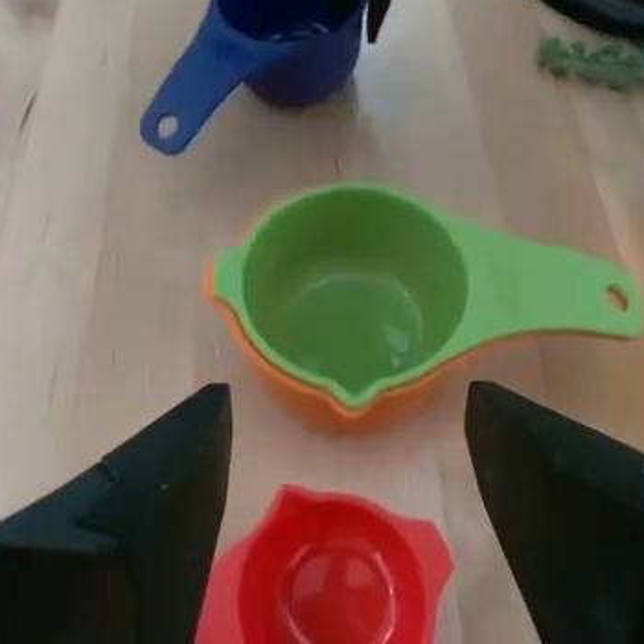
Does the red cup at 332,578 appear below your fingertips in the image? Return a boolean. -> True
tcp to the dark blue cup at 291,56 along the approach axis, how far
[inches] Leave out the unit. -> 8.1
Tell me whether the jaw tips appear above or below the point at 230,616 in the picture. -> Above
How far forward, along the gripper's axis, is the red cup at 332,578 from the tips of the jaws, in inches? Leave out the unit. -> 2.3
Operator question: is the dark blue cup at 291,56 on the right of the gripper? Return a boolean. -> False
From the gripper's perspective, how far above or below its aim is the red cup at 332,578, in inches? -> down by 3.8
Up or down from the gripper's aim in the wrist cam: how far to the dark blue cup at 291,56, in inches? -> up by 2.8
